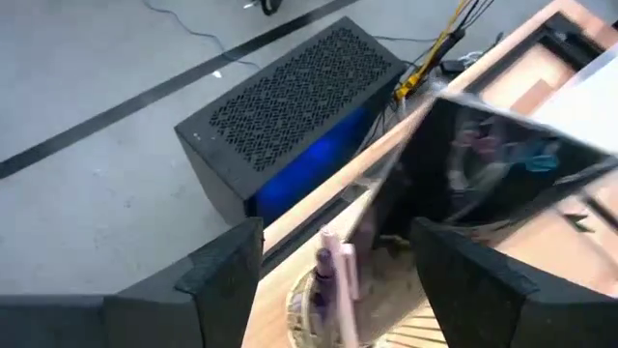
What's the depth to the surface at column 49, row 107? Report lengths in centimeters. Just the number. 128.5
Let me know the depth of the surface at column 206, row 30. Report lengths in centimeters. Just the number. 153.9
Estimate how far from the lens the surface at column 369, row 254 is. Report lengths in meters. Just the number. 0.129
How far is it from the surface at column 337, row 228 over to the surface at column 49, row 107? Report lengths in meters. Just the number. 1.555
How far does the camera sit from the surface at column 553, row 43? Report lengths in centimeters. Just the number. 57.6
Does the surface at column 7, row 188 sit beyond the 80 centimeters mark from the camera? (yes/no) Yes.
